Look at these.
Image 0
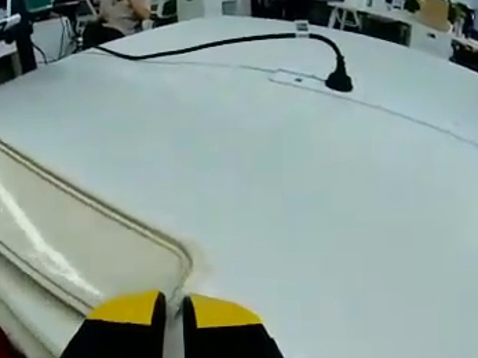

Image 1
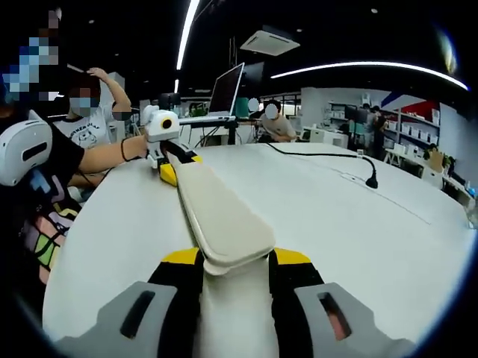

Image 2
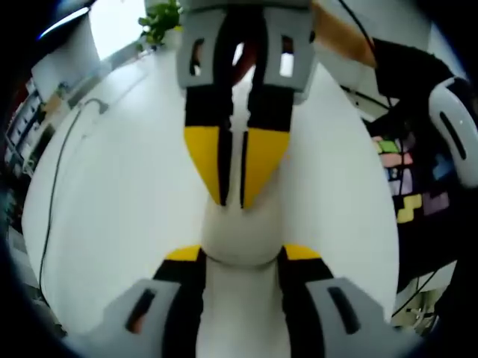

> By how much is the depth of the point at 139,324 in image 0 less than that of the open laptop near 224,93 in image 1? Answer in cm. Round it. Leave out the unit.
58
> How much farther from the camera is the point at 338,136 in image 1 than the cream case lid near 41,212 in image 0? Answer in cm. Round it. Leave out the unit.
273
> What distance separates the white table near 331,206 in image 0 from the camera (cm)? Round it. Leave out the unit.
18
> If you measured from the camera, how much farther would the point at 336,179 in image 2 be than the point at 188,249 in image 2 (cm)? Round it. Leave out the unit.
6
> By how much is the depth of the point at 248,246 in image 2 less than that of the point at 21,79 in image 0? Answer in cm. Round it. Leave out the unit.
30
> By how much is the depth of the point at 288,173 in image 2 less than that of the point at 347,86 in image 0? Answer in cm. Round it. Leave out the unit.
17
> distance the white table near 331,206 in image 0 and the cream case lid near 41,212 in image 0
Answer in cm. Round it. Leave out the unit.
17
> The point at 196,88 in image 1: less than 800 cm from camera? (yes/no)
yes
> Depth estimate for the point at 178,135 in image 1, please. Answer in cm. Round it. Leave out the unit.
35
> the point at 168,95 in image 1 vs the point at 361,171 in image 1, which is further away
point at 168,95 in image 1
